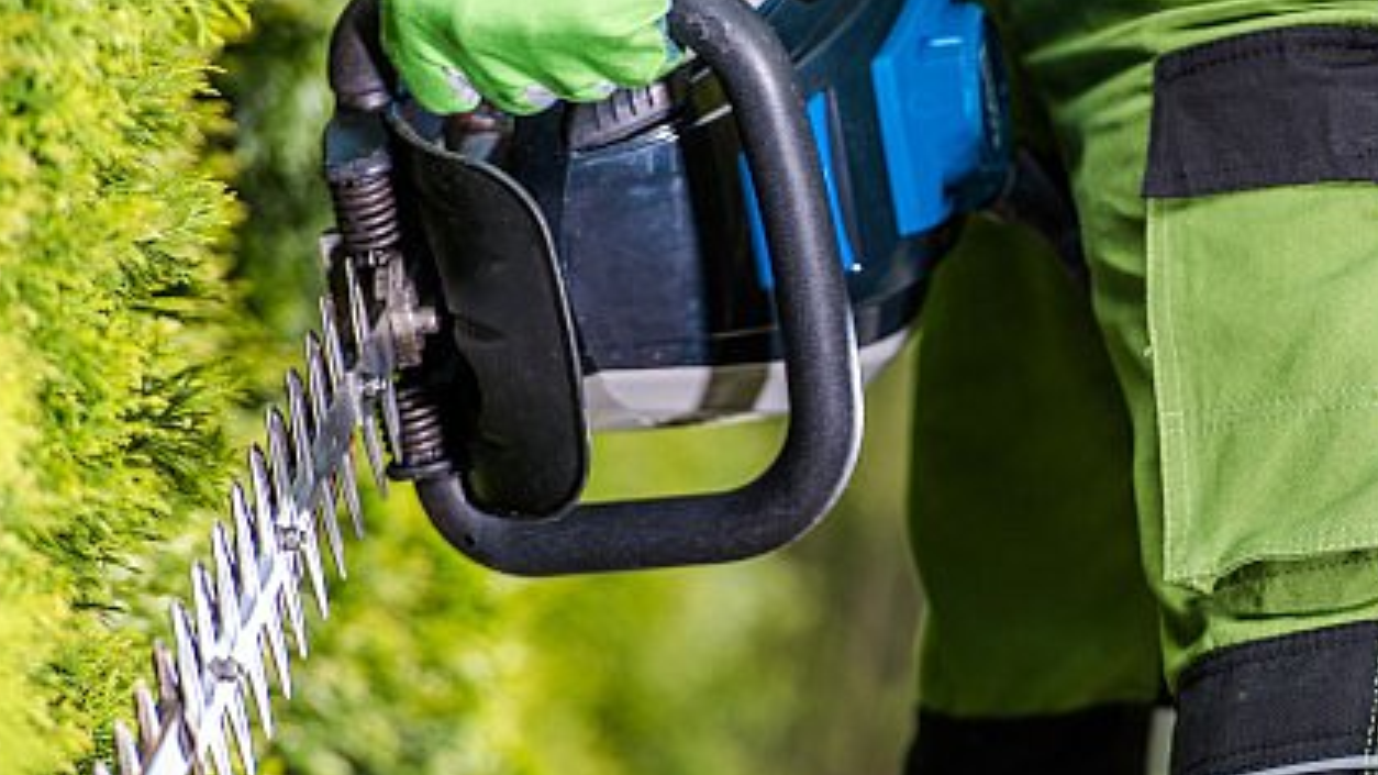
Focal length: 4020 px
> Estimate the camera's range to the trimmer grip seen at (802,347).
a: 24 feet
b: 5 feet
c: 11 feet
b
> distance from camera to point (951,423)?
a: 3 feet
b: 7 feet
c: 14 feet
b
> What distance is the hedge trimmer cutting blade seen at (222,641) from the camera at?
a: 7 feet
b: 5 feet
b
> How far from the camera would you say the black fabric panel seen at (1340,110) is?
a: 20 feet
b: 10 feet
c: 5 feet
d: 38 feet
c
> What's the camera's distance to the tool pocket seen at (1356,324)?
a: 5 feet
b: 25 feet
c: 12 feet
a
